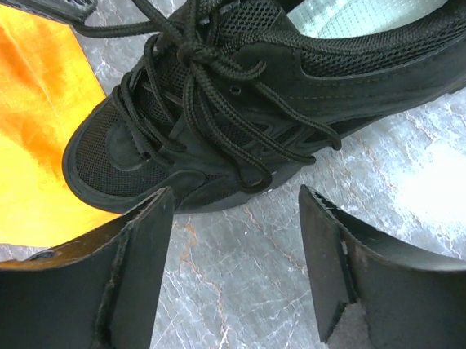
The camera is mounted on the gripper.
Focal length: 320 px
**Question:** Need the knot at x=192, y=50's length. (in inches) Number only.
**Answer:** 0.4

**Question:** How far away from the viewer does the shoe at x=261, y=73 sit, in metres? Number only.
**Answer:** 0.115

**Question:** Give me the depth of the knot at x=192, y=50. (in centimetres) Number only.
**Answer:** 10.4

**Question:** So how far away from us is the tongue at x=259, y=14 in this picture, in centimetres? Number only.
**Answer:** 12.0

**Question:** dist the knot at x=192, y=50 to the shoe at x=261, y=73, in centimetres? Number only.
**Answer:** 2.6

